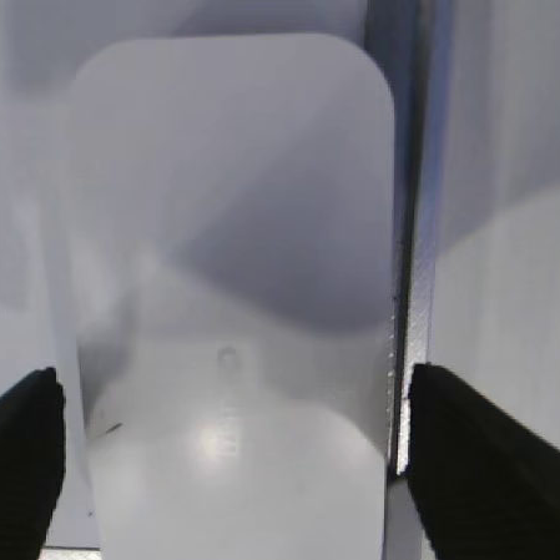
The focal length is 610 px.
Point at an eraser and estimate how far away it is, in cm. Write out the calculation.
Pixel: (233, 313)
Edge pixels: (79, 317), (391, 315)
Span in the image = sqrt((391 - 79)^2 + (317 - 315)^2) = 312 px
True span ≈ 6.1 cm
Distance from the camera = focal length * true span / span in the image = 610 * 6.1 / 312 = 11.9 cm
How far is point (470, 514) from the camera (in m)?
0.093
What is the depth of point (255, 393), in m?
0.124
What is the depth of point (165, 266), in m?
0.117
